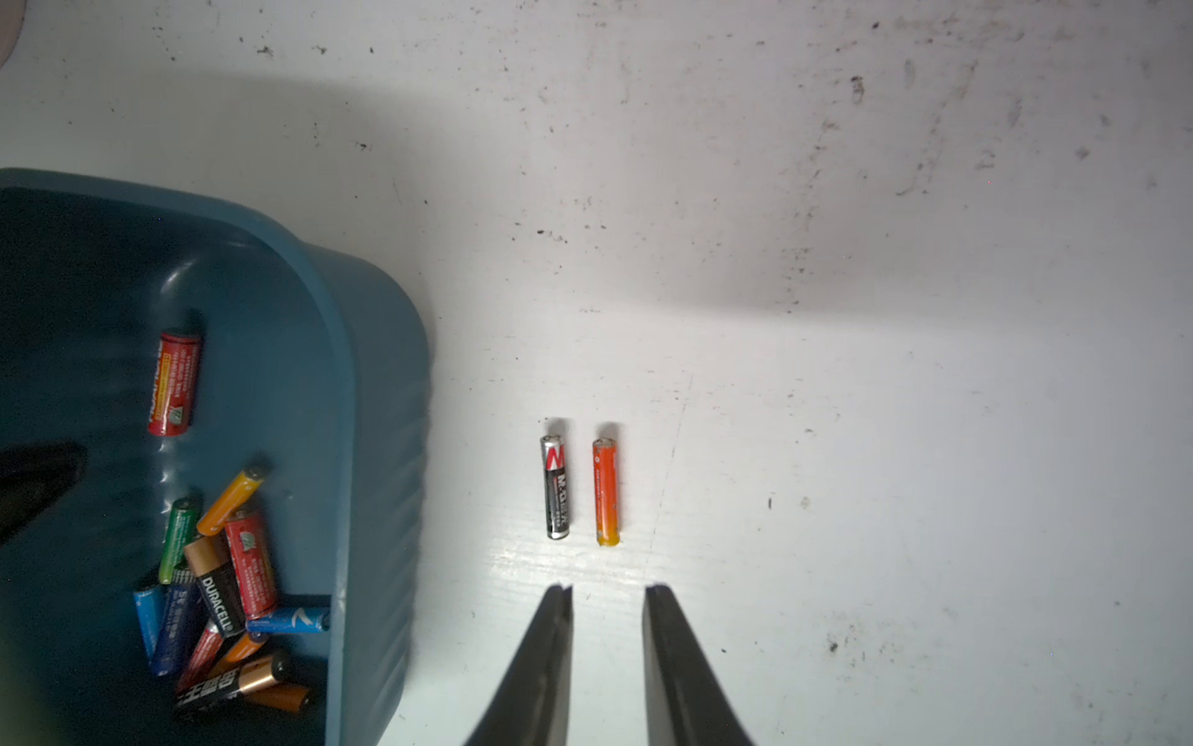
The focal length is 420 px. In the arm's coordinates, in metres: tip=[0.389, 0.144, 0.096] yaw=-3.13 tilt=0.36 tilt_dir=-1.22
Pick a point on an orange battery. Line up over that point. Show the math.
Orange battery: at (603, 446)
Where the gripper would land: (623, 468)
Gap right in the image ≈ -0.008 m
Gap up in the image ≈ 0.011 m
Image right, in the arm's axes = (cos(yaw), sin(yaw)) = (cos(-3.13), sin(-3.13)) = (-1.000, -0.012)
Image up, in the arm's axes = (-sin(yaw), cos(yaw)) = (0.012, -1.000)
Move = gap right × image right + gap up × image up = -0.008 × (-1.000, -0.012) + 0.011 × (0.012, -1.000) = (0.008, -0.011) m
New position = tip + move = (0.389, 0.144) + (0.008, -0.011) = (0.397, 0.133) m
Distance to move = √(0.008² + (-0.011)²) = 0.014 m
Lined up before moving (within 0.02 m)? 0.014 < 0.02, so yes
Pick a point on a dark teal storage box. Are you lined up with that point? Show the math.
Dark teal storage box: at (122, 260)
Where the gripper would land: (623, 468)
Gap right in the image ≈ -0.226 m
Gap up in the image ≈ 0.084 m
Image right, in the arm's axes = (cos(yaw), sin(yaw)) = (cos(-3.13), sin(-3.13)) = (-1.000, -0.012)
Image up, in the arm's axes = (-sin(yaw), cos(yaw)) = (0.012, -1.000)
Move = gap right × image right + gap up × image up = -0.226 × (-1.000, -0.012) + 0.084 × (0.012, -1.000) = (0.227, -0.081) m
New position = tip + move = (0.389, 0.144) + (0.227, -0.081) = (0.616, 0.063) m
Distance to move = √(0.227² + (-0.081)²) = 0.241 m
Lined up (within 0.02 m)? 0.241 ≥ 0.02, so no
